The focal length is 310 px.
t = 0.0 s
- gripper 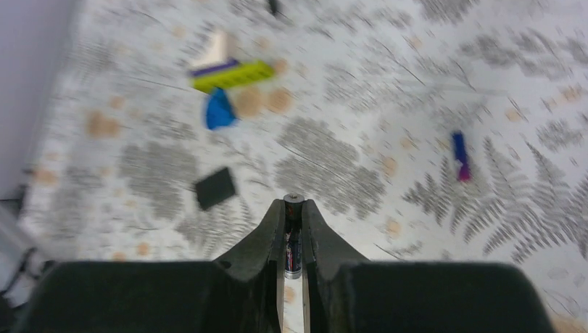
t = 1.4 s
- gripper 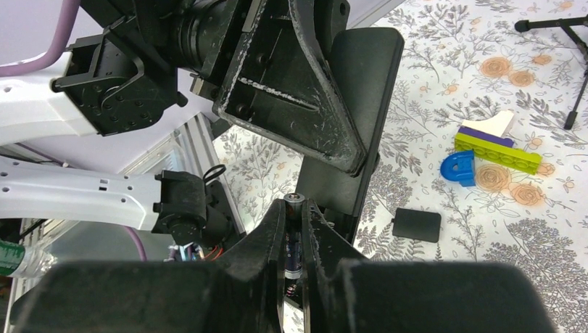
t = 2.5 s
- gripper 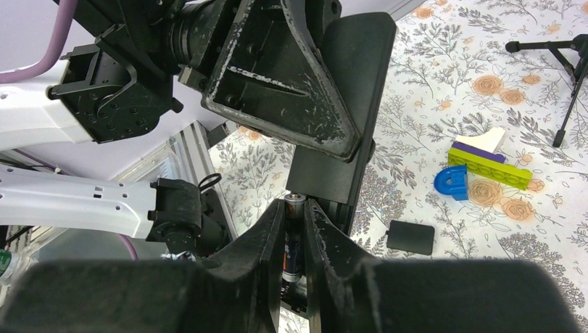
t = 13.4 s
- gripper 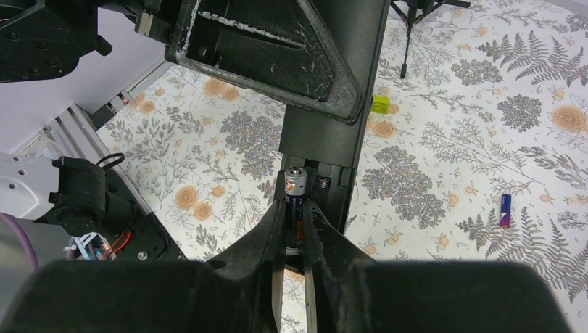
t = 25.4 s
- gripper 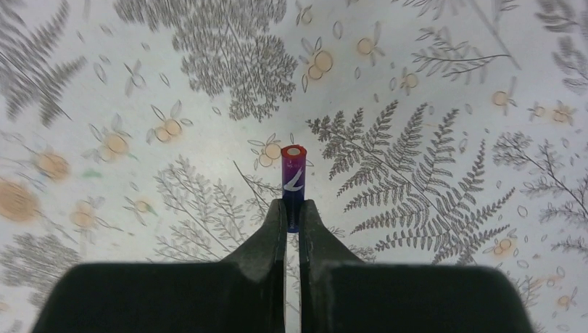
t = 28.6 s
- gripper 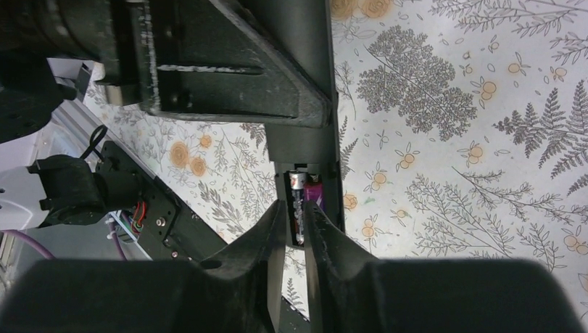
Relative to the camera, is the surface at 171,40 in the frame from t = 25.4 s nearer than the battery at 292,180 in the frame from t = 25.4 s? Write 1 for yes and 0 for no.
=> 0
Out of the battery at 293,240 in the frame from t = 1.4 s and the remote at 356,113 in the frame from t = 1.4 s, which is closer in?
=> the battery
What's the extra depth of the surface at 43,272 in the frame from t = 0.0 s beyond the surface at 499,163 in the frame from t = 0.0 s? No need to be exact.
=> 9in
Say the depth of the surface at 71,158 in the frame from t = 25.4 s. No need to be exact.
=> 8in
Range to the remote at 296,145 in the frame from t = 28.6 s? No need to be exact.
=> 6in
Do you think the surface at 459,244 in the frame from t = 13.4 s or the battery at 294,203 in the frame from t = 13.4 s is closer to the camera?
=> the battery at 294,203 in the frame from t = 13.4 s
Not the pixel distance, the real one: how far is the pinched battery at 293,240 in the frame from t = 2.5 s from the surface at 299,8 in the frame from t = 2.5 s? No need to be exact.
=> 5in
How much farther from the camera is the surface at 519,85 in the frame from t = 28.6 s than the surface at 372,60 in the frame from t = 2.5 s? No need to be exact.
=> 5in
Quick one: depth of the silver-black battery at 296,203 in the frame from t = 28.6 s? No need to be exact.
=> 7in
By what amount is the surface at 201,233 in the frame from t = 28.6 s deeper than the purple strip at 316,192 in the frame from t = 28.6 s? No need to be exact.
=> 11in
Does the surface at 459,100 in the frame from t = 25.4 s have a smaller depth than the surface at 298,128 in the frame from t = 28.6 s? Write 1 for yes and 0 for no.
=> 0
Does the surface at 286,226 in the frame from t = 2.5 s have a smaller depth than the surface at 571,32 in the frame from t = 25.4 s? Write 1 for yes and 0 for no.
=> 1
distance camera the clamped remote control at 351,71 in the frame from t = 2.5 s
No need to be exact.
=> 6in
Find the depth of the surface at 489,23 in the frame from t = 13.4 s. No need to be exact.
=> 21in
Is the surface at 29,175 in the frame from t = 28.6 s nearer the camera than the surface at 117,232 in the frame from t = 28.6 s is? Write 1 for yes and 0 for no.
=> 1
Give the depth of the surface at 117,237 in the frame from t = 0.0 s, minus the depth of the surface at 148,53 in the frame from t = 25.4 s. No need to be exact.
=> 11in
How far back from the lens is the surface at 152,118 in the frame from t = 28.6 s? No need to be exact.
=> 19in
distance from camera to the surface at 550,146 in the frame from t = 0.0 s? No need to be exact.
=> 10in
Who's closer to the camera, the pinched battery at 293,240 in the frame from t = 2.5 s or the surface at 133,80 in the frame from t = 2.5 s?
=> the pinched battery at 293,240 in the frame from t = 2.5 s
